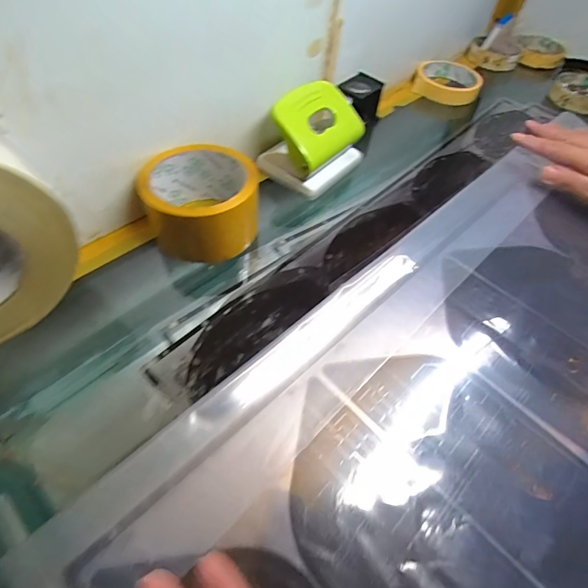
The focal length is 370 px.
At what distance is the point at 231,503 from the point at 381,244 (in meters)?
0.242

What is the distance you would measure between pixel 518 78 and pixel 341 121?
0.417 meters

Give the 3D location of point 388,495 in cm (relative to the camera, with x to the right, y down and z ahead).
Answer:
(5.6, 11.9, 21.9)

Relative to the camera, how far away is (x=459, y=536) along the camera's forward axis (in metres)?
0.208

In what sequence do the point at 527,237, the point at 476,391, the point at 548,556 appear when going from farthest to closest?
the point at 527,237
the point at 476,391
the point at 548,556

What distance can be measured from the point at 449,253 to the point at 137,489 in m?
0.307

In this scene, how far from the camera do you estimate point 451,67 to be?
571 mm

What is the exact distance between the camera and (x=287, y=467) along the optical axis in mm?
227

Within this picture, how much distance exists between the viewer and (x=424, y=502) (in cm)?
21.8

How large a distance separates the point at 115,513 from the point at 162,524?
0.027m

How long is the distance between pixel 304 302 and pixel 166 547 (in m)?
0.183

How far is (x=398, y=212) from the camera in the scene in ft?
1.233

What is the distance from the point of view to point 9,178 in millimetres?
202

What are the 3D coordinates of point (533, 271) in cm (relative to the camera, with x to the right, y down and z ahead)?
(21.8, -2.1, 33.7)

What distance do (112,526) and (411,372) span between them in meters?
0.206

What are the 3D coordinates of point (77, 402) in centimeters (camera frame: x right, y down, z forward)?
(-24.0, 12.0, 41.2)

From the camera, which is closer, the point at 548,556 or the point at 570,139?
the point at 548,556

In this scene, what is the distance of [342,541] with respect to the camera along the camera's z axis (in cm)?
20.6

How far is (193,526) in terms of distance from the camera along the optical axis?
0.205 metres

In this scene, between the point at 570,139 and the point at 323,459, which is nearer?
the point at 323,459

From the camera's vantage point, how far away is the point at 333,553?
0.203 meters

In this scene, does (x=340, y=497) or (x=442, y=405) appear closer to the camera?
(x=340, y=497)

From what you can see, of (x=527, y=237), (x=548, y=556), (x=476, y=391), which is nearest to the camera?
(x=548, y=556)
